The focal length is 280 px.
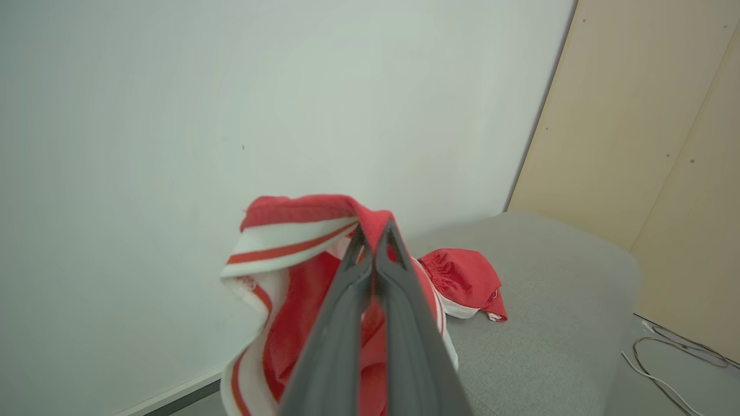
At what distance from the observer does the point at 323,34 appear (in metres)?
0.556

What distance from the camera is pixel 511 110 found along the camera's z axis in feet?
4.092

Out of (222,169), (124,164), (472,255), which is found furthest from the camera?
(472,255)

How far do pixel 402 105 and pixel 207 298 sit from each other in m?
0.682

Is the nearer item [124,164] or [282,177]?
[124,164]

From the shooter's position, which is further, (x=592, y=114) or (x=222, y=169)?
(x=592, y=114)

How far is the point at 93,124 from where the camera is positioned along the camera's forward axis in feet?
1.214

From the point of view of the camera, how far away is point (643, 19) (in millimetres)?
1020

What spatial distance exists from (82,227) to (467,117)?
3.551ft

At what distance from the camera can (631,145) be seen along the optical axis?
1.140m

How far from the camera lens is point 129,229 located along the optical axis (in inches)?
17.53

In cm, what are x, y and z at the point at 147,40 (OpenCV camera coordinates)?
(-32.1, -25.7, 37.9)

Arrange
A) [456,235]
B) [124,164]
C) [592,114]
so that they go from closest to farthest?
[124,164], [456,235], [592,114]

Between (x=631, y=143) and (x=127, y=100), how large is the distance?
1.655 meters

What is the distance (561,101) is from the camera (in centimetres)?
129.4

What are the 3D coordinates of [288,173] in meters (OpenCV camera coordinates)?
(-0.183, -0.102, 0.615)

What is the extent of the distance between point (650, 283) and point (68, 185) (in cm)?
184.7

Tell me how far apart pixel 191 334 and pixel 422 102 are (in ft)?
2.759

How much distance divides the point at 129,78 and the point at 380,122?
1.709ft

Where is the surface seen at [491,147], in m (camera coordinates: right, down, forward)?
(0.541, -0.326, 1.242)

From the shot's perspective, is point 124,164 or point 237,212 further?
point 237,212

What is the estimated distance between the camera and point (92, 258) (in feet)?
1.383

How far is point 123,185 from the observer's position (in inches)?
16.52
